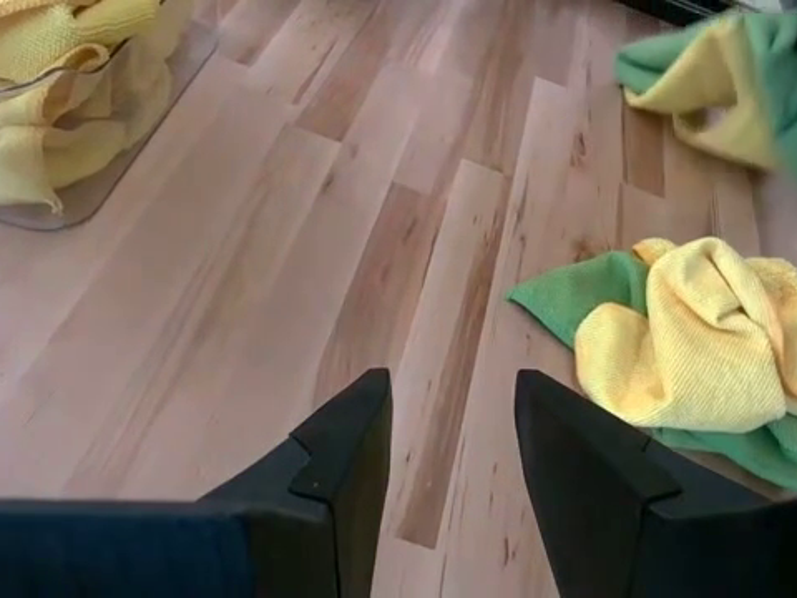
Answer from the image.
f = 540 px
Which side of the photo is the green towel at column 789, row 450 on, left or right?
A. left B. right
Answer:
B
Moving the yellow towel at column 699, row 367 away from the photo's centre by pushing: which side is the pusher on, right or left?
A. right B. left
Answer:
B
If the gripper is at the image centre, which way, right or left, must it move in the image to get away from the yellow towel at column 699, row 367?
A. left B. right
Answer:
A
